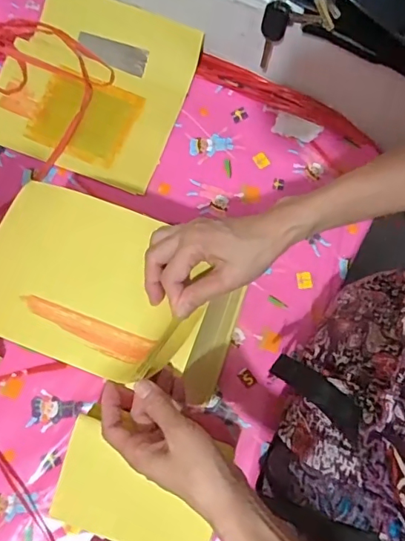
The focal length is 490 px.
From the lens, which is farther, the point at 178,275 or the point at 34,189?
the point at 34,189

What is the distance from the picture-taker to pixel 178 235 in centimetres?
44.3

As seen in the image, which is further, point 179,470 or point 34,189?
point 34,189

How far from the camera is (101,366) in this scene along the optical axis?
1.504 feet

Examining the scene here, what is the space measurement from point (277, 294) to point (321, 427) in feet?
0.749

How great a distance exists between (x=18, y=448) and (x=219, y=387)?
0.792 feet

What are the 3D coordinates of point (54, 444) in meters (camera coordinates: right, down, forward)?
(-0.170, 0.199, 0.566)

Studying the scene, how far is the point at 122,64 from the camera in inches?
26.97

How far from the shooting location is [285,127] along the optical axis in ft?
2.179

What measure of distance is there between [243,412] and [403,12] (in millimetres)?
527

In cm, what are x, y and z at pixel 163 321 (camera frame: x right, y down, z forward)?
(-3.7, 4.8, 46.1)

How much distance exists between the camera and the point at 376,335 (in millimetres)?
416

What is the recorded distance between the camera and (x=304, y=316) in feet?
1.994

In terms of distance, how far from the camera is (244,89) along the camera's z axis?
676 mm

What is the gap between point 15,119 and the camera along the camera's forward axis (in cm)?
66.1

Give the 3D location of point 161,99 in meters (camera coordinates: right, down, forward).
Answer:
(-0.058, -0.241, 0.681)

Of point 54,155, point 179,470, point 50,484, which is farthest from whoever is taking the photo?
point 54,155

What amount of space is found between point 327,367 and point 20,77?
563 millimetres

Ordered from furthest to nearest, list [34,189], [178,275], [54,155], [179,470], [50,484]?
[54,155]
[50,484]
[34,189]
[178,275]
[179,470]

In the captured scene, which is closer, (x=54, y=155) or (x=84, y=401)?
(x=84, y=401)

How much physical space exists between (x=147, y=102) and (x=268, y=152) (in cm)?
18.4

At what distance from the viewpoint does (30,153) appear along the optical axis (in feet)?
2.147

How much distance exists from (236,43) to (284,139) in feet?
0.469
